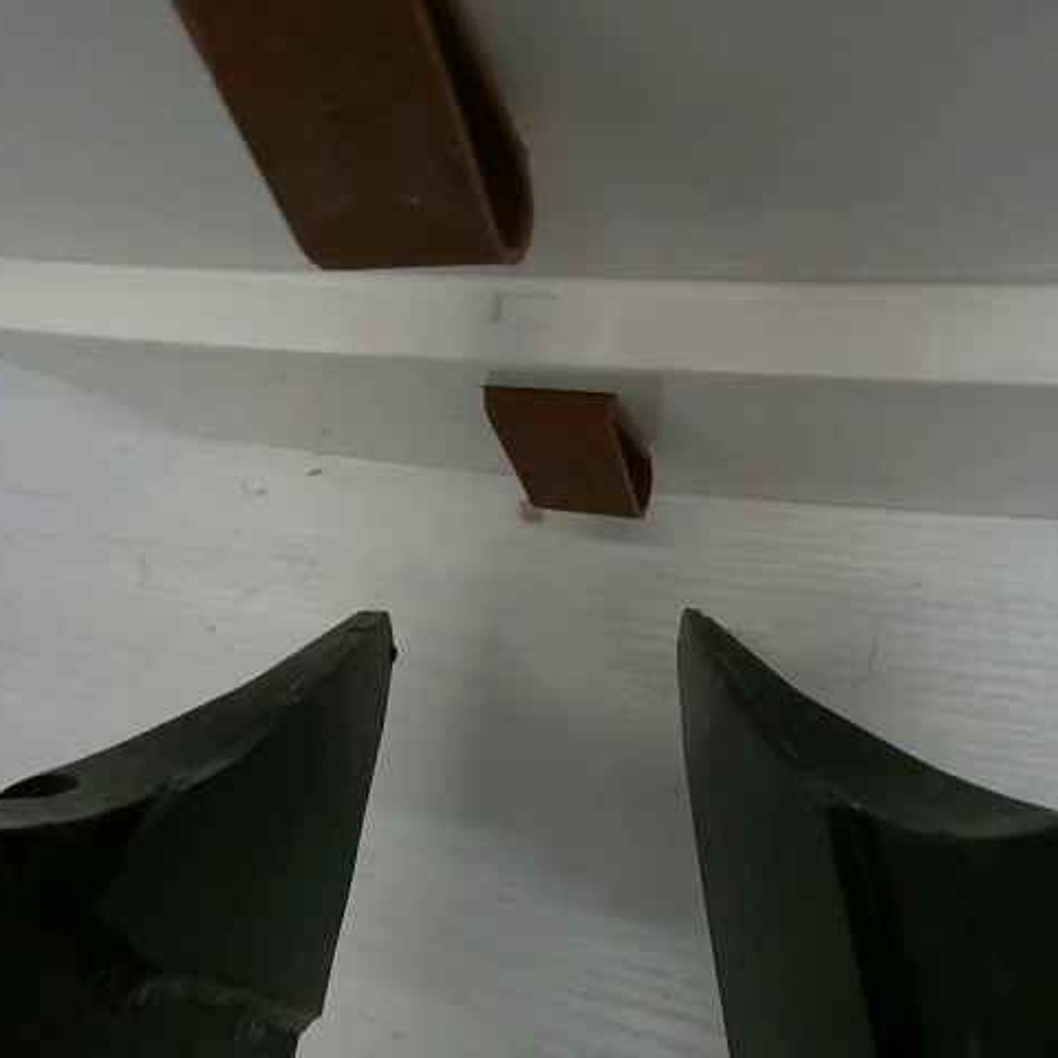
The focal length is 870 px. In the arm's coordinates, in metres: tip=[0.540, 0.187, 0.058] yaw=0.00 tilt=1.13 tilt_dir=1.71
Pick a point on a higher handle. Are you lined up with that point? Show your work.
Higher handle: at (371, 122)
Where the gripper would land, going straight down: (583, 655)
Offset right in the picture ≈ 0.017 m (as if seen from straight overhead; perspective puts the point's pixel left of the landing spot)
Offset up in the picture ≈ 0.031 m
Picture right, in the arm's axes = (cos(yaw), sin(yaw)) = (cos(0.00), sin(0.00)) = (1.000, 0.000)
Picture up, in the arm's axes = (-sin(yaw), cos(yaw)) = (0.000, 1.000)
Move = offset right × picture right + offset up × picture up = 0.017 × (1.000, 0.000) + 0.031 × (0.000, 1.000) = (0.017, 0.031) m
Target = tip + move = (0.540, 0.187) + (0.017, 0.031) = (0.557, 0.218) m
Length of the move = √(0.017² + 0.031²) = 0.035 m
Lined up (within 0.02 m)? 0.035 ≥ 0.02, so no
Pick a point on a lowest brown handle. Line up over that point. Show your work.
Lowest brown handle: at (569, 448)
Where the gripper would land, going straight down: (583, 655)
Offset right in the picture ≈ 0.013 m
Offset up in the picture ≈ 0.027 m
Picture right, in the arm's axes = (cos(yaw), sin(yaw)) = (cos(0.00), sin(0.00)) = (1.000, 0.000)
Picture up, in the arm's axes = (-sin(yaw), cos(yaw)) = (0.000, 1.000)
Move = offset right × picture right + offset up × picture up = 0.013 × (1.000, 0.000) + 0.027 × (0.000, 1.000) = (0.013, 0.027) m
Target = tip + move = (0.540, 0.187) + (0.013, 0.027) = (0.553, 0.214) m
Length of the move = √(0.013² + 0.027²) = 0.030 m
Lined up before the move (within 0.02 m)? 0.030 ≥ 0.02, so no
